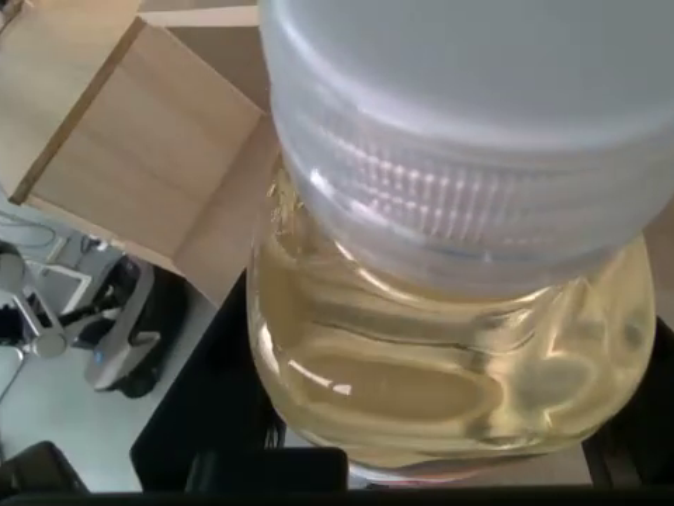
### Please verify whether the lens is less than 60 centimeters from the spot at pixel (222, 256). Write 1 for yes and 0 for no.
0

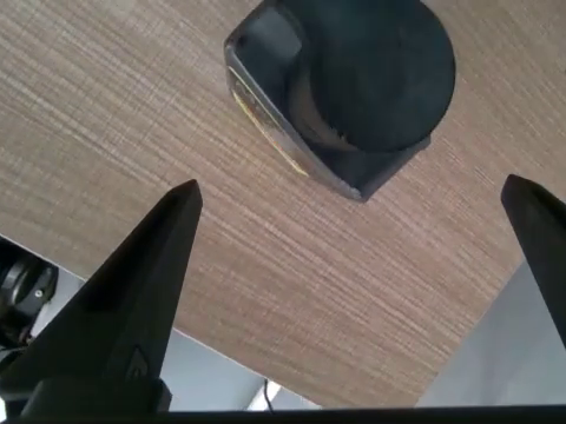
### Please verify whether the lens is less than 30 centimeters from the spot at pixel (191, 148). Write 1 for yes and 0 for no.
1

